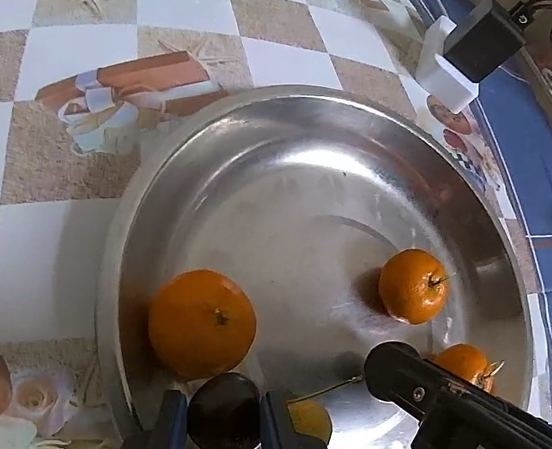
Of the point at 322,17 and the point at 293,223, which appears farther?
the point at 322,17

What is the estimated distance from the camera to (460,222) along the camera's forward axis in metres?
0.235

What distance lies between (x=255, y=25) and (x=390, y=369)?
0.766 ft

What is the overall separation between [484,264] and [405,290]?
0.083 m

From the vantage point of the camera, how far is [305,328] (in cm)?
18.3

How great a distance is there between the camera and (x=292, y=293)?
18.7 centimetres

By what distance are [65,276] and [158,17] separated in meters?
0.177

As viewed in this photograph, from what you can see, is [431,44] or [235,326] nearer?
[235,326]

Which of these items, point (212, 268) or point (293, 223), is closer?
point (212, 268)

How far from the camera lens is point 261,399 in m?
0.113

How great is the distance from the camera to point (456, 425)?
0.095m

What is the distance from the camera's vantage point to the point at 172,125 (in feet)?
0.654

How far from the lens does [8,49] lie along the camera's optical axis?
18.1 centimetres

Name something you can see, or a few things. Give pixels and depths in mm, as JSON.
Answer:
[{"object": "dark round fruit", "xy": [225, 421], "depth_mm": 112}]

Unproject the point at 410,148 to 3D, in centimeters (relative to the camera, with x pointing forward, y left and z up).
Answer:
(22.8, -8.0, 4.7)

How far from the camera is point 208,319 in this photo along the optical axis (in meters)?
0.132

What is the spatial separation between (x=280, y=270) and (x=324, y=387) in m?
0.059

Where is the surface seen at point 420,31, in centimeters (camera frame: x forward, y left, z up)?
(36.4, -15.3, 20.2)
